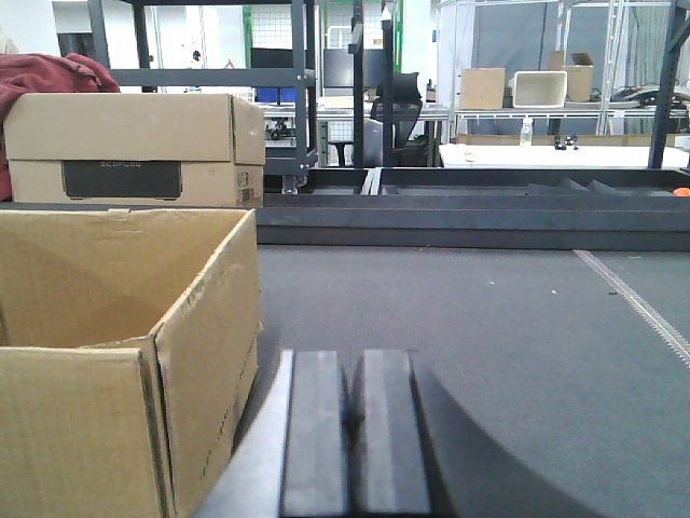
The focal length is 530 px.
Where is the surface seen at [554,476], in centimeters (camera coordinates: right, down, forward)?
(18.5, 20.6, 47.4)

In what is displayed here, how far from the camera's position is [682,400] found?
22.68 inches

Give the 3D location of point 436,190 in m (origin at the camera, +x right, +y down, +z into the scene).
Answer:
(0.329, -0.185, 1.912)

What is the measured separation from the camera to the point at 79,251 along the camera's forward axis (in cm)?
61.1

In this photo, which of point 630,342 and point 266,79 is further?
point 266,79

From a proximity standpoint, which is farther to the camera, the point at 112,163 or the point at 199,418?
the point at 112,163

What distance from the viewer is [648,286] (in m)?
0.862

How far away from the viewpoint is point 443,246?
1065mm

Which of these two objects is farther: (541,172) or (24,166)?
(541,172)

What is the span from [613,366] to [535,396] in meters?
0.127

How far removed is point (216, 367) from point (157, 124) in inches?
29.81

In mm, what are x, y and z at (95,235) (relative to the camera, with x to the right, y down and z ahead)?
(-280, -7, 606)

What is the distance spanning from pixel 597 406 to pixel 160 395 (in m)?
0.461

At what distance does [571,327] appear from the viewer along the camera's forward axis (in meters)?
0.738

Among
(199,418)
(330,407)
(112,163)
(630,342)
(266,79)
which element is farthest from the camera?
(266,79)

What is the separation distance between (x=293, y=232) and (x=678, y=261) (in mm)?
709

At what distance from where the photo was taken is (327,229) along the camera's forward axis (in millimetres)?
1085

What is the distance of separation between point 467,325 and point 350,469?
70.0cm

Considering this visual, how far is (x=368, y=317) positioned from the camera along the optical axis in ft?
2.555

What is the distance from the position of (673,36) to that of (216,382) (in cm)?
210.4

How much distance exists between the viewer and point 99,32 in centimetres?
179.6

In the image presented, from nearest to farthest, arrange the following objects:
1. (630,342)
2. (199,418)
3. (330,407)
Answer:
(330,407) < (199,418) < (630,342)

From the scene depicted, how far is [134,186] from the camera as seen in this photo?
1095 millimetres
